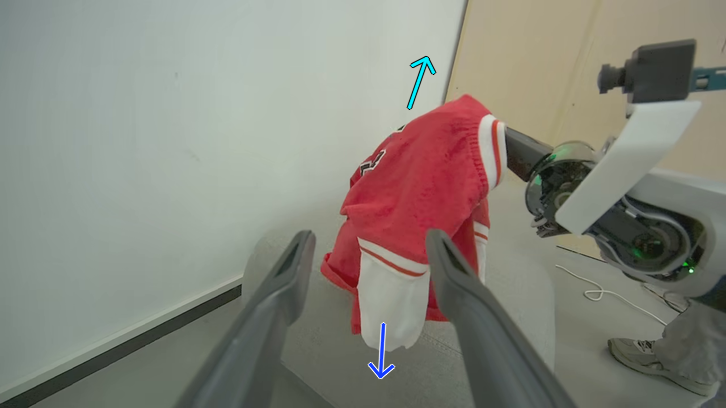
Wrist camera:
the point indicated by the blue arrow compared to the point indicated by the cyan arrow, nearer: point indicated by the blue arrow
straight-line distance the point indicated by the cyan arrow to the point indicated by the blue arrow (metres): 1.33
